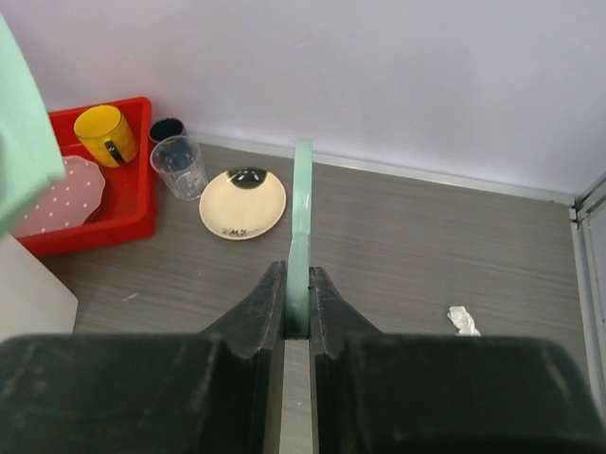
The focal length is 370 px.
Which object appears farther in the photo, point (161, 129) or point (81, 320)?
point (161, 129)

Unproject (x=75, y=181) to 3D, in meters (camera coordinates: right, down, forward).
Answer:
(-0.428, -0.085, 0.686)

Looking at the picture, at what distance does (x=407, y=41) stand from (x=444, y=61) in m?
0.059

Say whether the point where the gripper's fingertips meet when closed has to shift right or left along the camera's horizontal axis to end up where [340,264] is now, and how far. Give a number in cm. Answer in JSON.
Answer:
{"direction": "right", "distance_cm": 6.0}

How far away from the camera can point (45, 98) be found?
808mm

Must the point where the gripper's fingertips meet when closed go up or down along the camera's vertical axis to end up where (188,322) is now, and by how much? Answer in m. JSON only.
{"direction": "down", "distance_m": 0.126}

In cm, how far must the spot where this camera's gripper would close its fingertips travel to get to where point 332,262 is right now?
45.0

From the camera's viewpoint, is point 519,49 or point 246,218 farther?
point 246,218

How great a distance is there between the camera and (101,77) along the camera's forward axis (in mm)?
709

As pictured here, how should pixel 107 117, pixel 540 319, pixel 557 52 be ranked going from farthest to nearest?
pixel 107 117, pixel 540 319, pixel 557 52

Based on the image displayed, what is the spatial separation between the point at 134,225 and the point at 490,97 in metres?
0.575

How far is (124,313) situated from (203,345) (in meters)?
0.606

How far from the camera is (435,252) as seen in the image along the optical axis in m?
0.595

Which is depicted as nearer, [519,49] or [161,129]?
[519,49]

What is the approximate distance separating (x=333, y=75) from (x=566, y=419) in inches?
23.68

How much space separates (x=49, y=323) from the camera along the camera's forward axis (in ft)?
1.655

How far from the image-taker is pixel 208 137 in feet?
2.474

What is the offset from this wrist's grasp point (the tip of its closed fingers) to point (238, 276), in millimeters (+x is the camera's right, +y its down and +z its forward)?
(-103, 62, 441)

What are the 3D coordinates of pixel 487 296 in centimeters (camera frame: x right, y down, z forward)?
(27.5, 10.5, 55.4)

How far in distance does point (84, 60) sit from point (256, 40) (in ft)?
1.177

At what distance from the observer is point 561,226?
2.000ft

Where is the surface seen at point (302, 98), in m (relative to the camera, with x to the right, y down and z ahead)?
(-0.003, -0.217, 0.629)

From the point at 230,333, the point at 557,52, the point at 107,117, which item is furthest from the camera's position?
the point at 107,117

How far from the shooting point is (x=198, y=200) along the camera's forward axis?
2.193 ft

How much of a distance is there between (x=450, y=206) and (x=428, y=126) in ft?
0.467

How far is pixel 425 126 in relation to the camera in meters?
0.611

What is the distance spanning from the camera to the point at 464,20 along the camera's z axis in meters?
0.461
